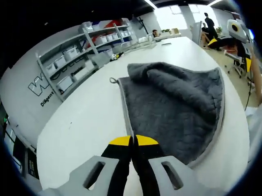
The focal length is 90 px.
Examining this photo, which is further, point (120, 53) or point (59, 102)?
point (59, 102)

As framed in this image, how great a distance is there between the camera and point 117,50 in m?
2.855

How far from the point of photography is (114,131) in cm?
20.2

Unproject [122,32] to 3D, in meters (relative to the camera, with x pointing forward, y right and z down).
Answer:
(3.100, -0.440, -2.948)

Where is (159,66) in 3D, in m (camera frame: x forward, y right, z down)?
(0.240, 0.081, -0.093)

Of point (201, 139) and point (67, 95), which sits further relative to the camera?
point (67, 95)

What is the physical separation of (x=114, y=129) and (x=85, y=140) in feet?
0.347

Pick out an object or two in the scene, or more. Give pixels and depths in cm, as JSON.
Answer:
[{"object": "dark grey towel", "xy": [176, 110], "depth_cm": 16.0}, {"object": "white table", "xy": [82, 122], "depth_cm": 28.7}]

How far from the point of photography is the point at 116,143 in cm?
8.2

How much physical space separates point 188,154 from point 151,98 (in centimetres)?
15.9

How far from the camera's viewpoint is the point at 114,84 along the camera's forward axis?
16.92 inches

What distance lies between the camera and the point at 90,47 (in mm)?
1960

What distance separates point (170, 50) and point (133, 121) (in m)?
0.633

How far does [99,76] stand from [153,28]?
5.743 metres

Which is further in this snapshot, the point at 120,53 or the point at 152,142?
the point at 120,53

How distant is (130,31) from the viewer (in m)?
3.579

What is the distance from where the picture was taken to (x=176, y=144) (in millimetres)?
110

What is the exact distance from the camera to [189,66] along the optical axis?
29.6cm
